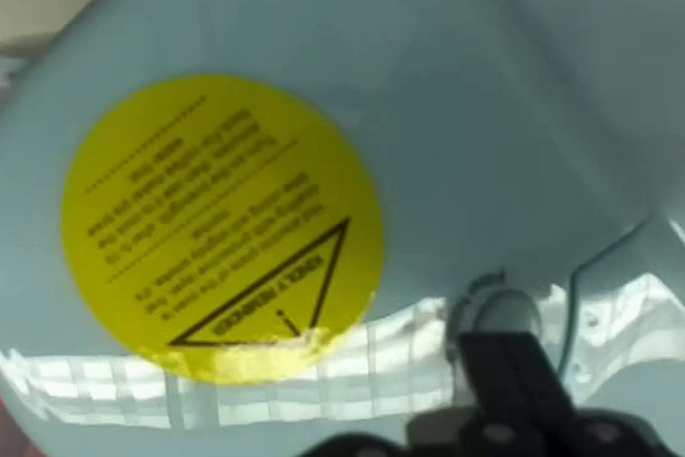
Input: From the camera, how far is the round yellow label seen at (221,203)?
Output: 17.8 cm from the camera.
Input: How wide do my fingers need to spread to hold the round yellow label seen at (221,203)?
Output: Something like 6.4 cm.
